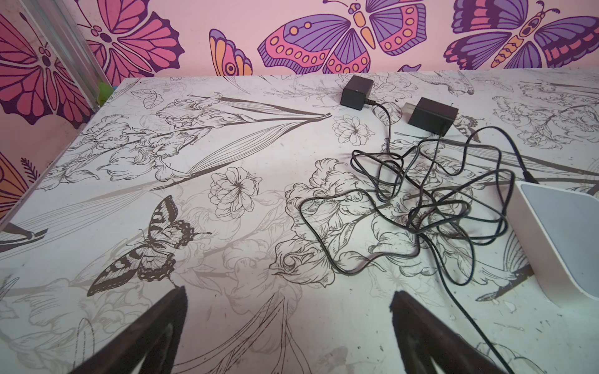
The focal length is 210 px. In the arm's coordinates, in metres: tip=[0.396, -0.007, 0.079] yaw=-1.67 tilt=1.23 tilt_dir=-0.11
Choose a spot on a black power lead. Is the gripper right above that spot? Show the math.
Black power lead: pixel (433, 200)
Where the gripper would land: (284, 336)
Gap right in the image ~ 0.152 m
Gap up in the image ~ 0.107 m
Image right, in the arm's axes = (cos(yaw), sin(yaw)) = (cos(-1.67), sin(-1.67)) = (-0.099, -0.995)
Image up, in the arm's axes = (-sin(yaw), cos(yaw)) = (0.995, -0.099)
Move = gap right * image right + gap up * image up = 0.152 * (-0.099, -0.995) + 0.107 * (0.995, -0.099) = (0.091, -0.162) m
Target = tip + move = (0.396, -0.007) + (0.091, -0.162) = (0.487, -0.169) m
Distance to move = sqrt(0.091**2 + (-0.162)**2) = 0.186 m
Lined up (within 0.02 m)? 0.186 >= 0.02, so no
